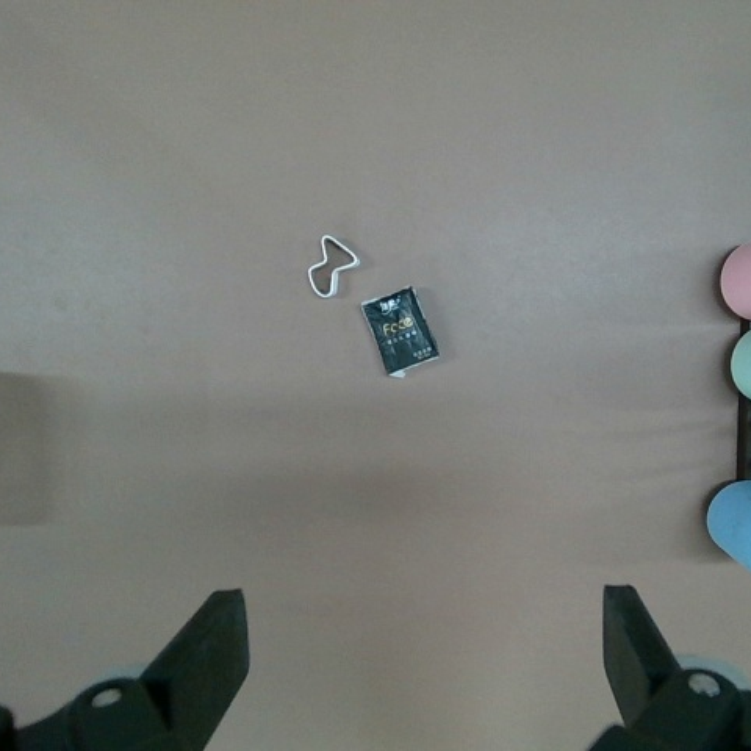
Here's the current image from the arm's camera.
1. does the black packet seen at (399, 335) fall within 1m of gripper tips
yes
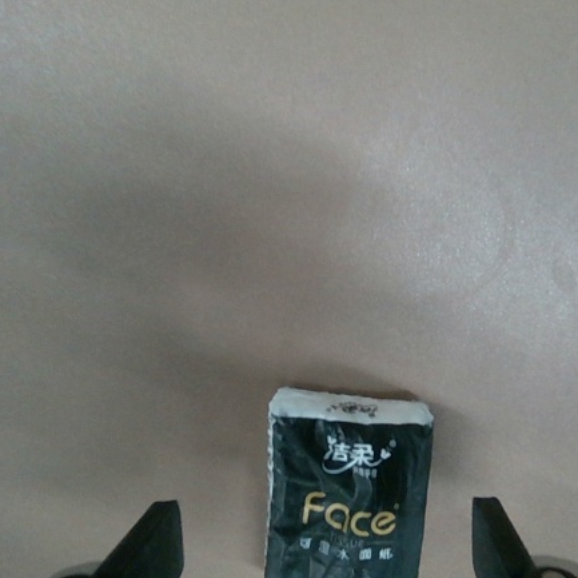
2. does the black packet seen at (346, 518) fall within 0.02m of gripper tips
yes
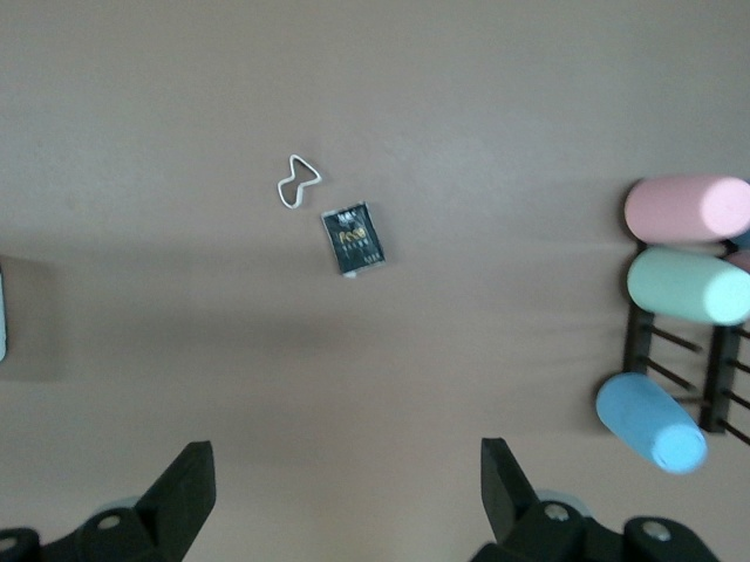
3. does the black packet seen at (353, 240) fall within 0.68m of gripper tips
yes
